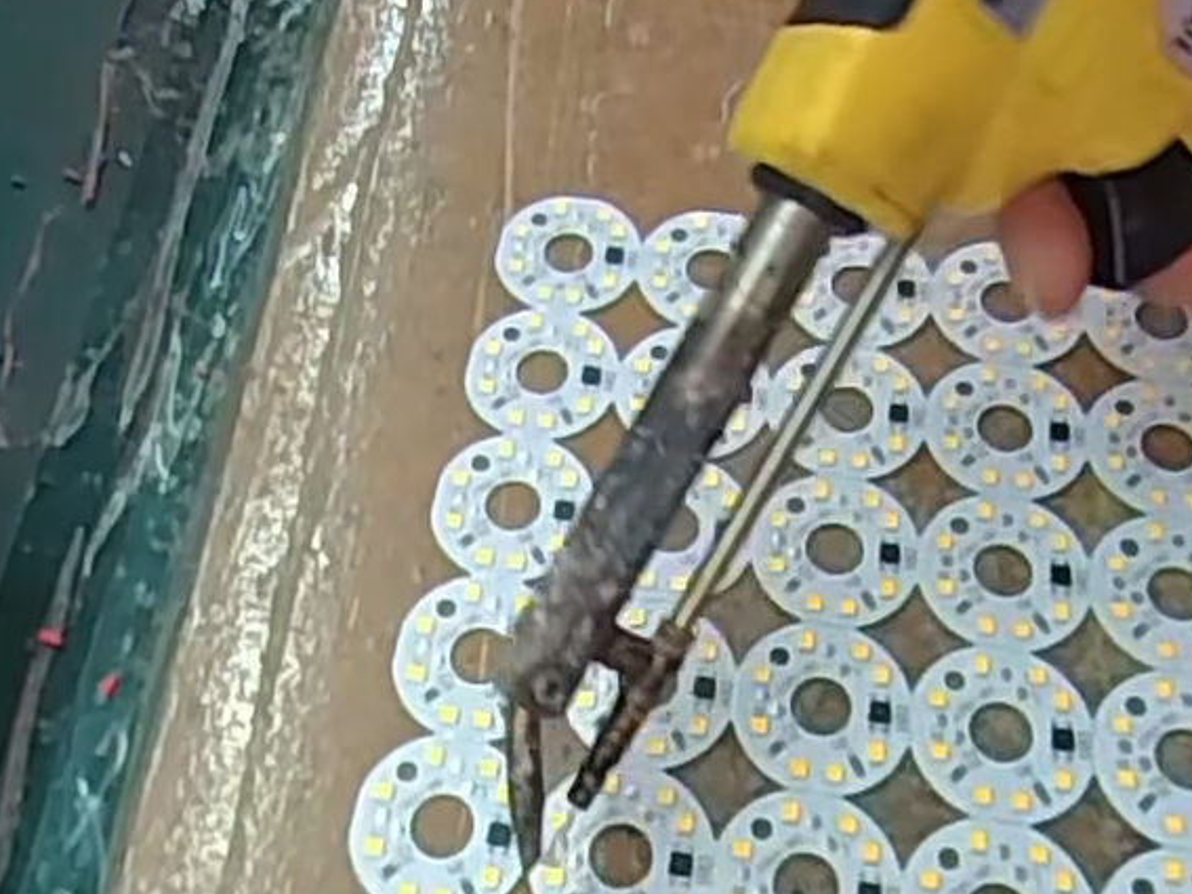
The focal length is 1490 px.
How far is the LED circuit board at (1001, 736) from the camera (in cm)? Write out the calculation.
Edge pixels: (911, 736), (1091, 736)
Real size ≈ 3.1 cm
Apparent size = 1091 - 911 = 180 px
Distance = focal length · real size / apparent size = 1490 · 3.1 / 180 = 25.7 cm
